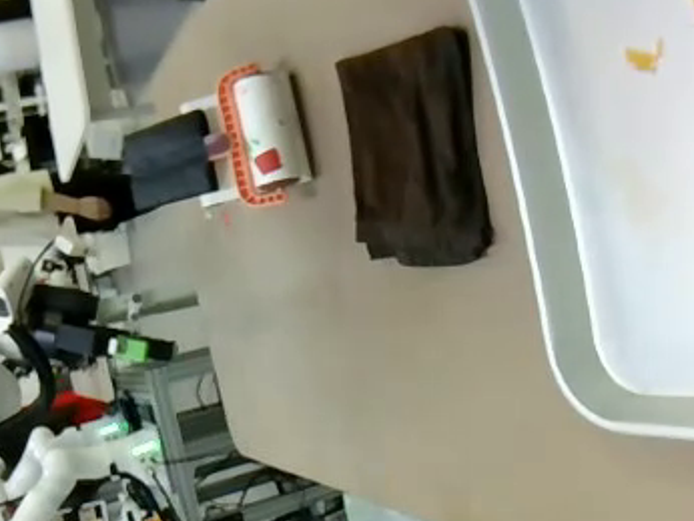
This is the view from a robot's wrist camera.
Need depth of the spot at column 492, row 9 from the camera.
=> The depth is 41.5 cm.
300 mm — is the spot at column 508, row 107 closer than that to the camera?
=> no
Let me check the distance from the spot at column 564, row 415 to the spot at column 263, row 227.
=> About 47.1 cm apart.
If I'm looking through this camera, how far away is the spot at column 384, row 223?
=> Approximately 57.8 cm.
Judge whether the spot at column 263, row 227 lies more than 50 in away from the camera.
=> no
